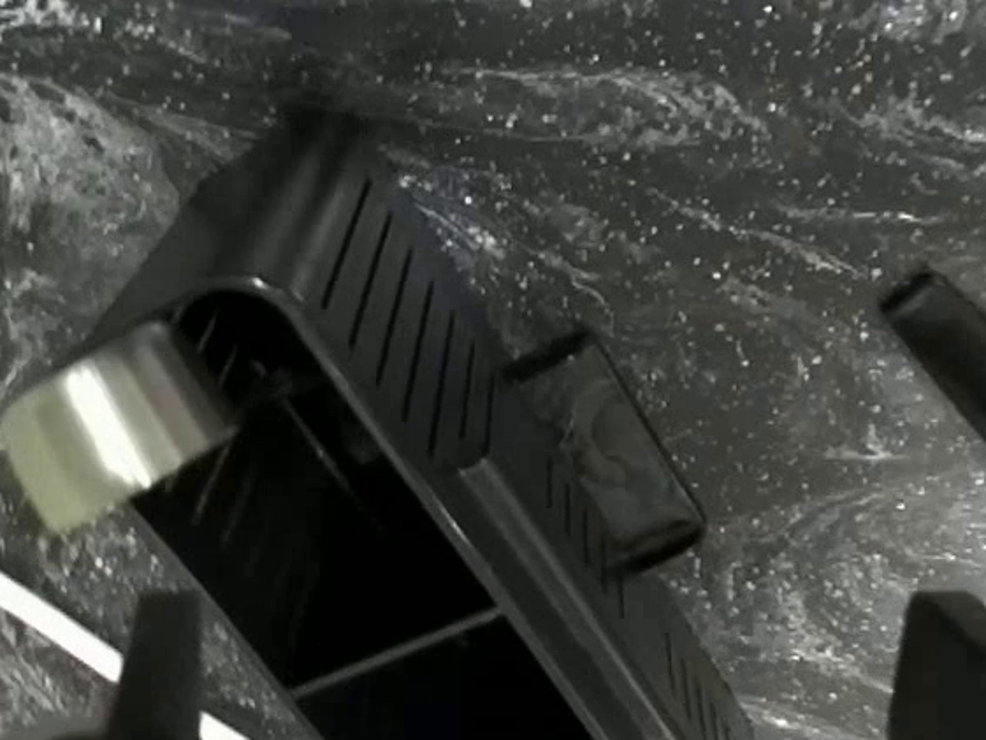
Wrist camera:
To slide the narrow black holder at column 696, row 686 toward the centre of the photo, which side of it should you push on, left or right?
a. right
b. left
-> a. right
If we cropped this photo down to only its right half, would the silver-ended utensil at column 116, row 422 still be in it?
a. no
b. yes
-> a. no
Turning the camera which way, right or left, would succeed in moving the narrow black holder at column 696, row 686 toward the centre of the frame?
a. left
b. right
-> b. right
